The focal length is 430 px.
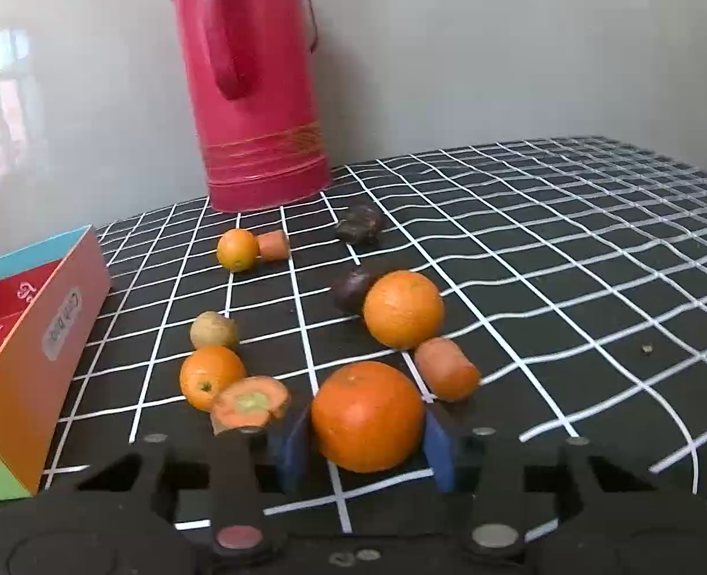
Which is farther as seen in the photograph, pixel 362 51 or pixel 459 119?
pixel 459 119

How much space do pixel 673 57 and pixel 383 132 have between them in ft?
2.192

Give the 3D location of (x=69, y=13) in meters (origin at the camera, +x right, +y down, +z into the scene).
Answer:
(-0.402, -0.391, 0.417)

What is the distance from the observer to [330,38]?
0.525 metres

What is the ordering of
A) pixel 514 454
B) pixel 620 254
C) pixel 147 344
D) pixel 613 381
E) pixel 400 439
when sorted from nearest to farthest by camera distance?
1. pixel 514 454
2. pixel 400 439
3. pixel 613 381
4. pixel 147 344
5. pixel 620 254

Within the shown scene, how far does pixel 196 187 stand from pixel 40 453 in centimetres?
46.7

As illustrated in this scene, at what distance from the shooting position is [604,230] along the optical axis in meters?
0.314

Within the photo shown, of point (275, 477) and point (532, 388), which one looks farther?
point (532, 388)

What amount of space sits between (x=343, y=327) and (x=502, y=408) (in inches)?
4.08

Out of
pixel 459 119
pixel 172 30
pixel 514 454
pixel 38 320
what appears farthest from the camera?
pixel 459 119

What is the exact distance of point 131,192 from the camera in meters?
0.551

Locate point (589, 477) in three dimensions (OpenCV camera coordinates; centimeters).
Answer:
(4.7, 3.8, 7.1)

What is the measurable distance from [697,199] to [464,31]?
40.3 cm

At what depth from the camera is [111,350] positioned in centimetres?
25.4

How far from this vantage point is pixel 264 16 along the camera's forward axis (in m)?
0.374

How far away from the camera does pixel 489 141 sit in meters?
0.633

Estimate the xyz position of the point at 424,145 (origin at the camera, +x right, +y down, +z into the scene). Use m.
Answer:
(0.104, -0.211, 0.616)

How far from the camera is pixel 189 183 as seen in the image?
566 mm

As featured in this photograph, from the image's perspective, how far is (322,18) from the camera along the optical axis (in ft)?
1.673

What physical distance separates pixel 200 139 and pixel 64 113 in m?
0.251

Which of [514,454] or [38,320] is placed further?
[38,320]

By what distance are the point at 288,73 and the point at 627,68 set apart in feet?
2.091

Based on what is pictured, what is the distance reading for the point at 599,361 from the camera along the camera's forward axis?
7.21 inches
